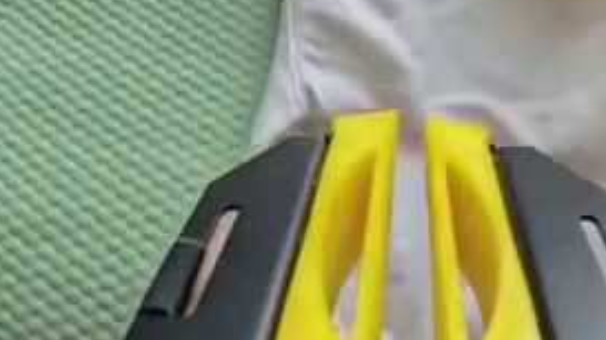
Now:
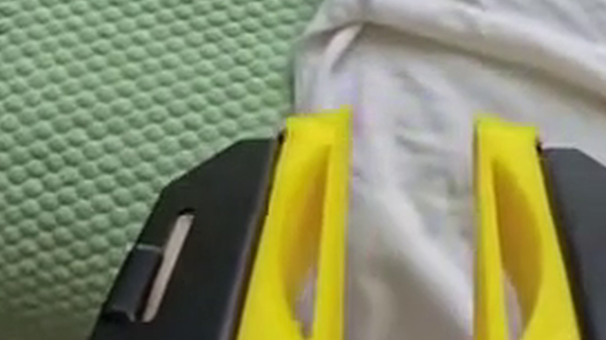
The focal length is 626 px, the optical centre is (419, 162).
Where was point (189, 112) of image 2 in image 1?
[115, 219]
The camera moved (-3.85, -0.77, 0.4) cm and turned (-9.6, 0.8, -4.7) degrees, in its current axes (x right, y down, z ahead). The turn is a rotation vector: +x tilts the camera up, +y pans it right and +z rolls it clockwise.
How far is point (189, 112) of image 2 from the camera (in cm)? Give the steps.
In image 1: (115, 219)
Lens distortion: too large to triangulate
Depth: about 23.4 cm
